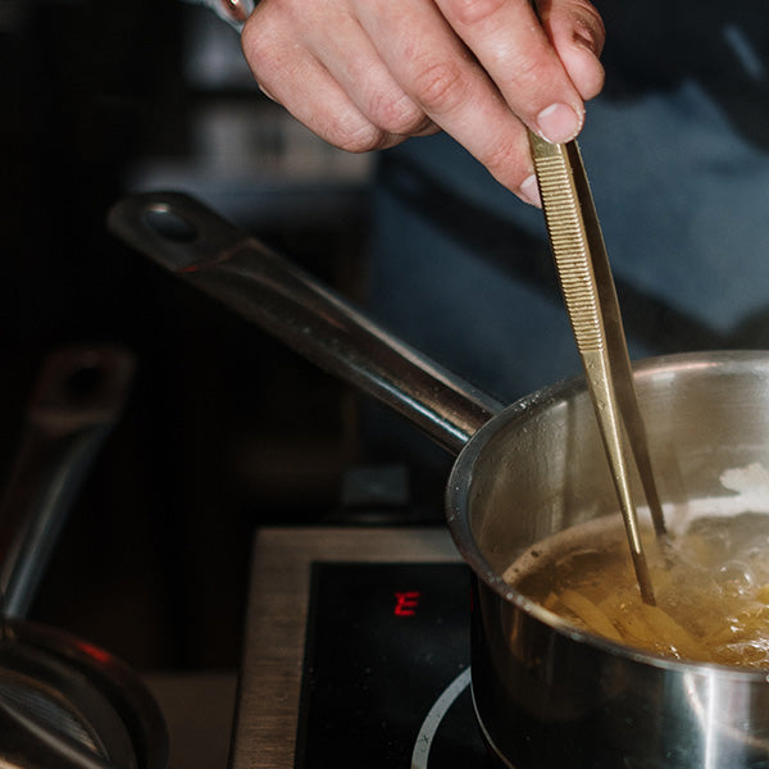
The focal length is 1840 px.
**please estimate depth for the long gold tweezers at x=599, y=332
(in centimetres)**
53 cm

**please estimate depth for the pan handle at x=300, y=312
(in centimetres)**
62 cm

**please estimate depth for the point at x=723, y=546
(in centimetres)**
61 cm

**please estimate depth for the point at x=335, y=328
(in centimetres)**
61 cm

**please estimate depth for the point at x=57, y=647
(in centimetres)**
61 cm

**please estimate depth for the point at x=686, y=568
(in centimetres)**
59 cm

